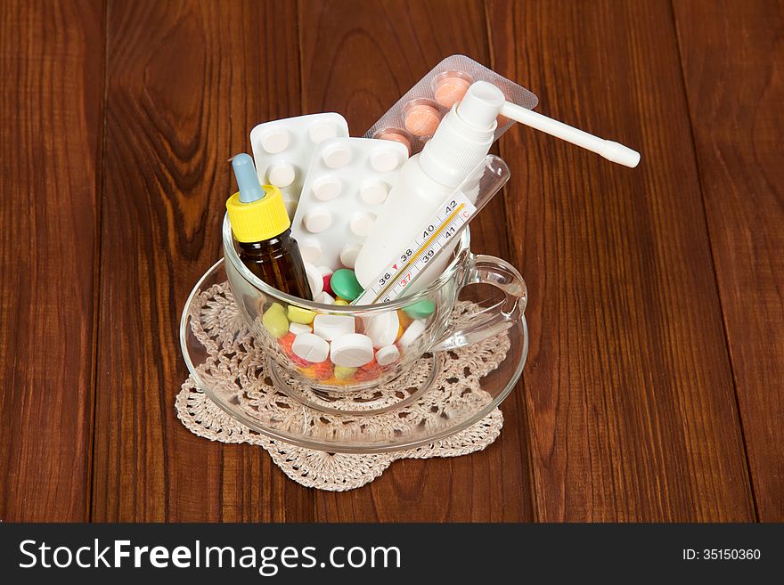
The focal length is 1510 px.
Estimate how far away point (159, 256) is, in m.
0.70
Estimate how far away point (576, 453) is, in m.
0.65
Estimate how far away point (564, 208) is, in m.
0.73
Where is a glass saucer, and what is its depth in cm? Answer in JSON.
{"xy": [356, 412], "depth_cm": 63.5}
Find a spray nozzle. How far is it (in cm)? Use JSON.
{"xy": [496, 104], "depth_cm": 56.0}
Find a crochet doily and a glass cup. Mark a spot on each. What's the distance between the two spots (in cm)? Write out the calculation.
Crochet doily: at (330, 411), depth ≈ 63.3 cm
Glass cup: at (372, 320), depth ≈ 59.0 cm
Offset in the image plane ≈ 4.3 cm
Depth offset = 63.3 - 59.0 = 4.3 cm
Distance = √(offset in the image plane² + depth offset²) = √(4.3² + 4.3²) = 6.1 cm
